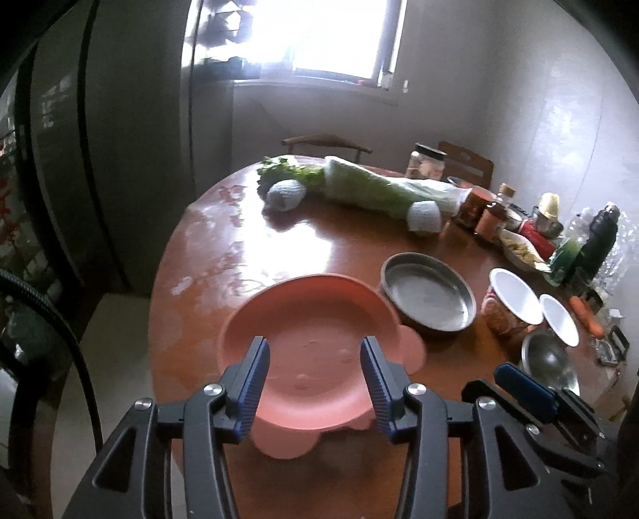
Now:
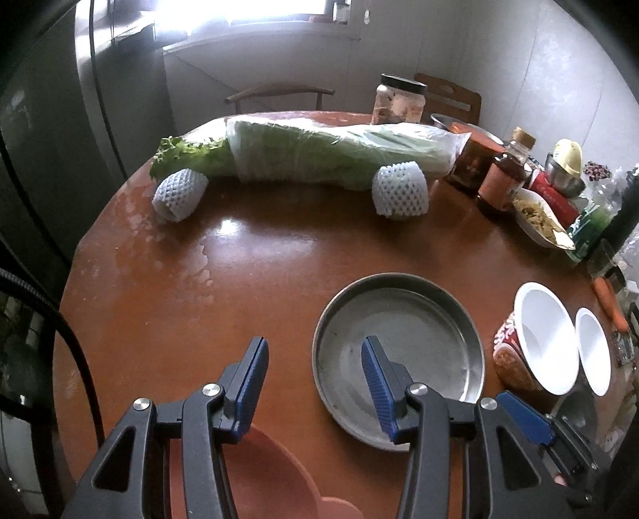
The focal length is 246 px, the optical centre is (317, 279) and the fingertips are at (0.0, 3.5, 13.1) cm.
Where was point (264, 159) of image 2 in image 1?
[345, 187]
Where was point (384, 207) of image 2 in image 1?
[414, 225]
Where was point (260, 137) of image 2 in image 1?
[346, 173]
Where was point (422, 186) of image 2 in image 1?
[437, 215]
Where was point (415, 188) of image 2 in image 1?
[433, 216]
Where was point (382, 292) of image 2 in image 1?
[411, 265]
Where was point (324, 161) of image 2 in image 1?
[380, 195]
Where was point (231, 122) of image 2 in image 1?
[329, 159]
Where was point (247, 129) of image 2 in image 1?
[338, 166]
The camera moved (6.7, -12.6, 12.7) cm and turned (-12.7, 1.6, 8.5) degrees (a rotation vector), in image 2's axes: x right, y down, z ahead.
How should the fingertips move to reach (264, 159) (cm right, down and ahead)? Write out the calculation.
Match in image 1: (345, 187)
Lens distortion: too large to triangulate
Depth ~ 25.1 cm
Right of the camera ~ -6.0 cm
Down from the camera ~ -13.5 cm
From the fingertips = (right, down, depth) - fingertips = (-6.0, -13.5, 25.1) - (0.0, 3.5, 13.1) = (-6.0, -17.0, 12.0) cm
Between the fingers? no
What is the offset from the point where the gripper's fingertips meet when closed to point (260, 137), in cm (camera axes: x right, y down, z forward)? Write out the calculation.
Match in image 1: (346, 173)
Lens distortion: too large to triangulate
Depth ~ 22.9 cm
Right of the camera ~ -6.1 cm
Down from the camera ~ -15.4 cm
From the fingertips = (right, down, depth) - fingertips = (-6.1, -15.4, 22.9) - (0.0, 3.5, 13.1) = (-6.1, -18.9, 9.8) cm
Between the fingers? no
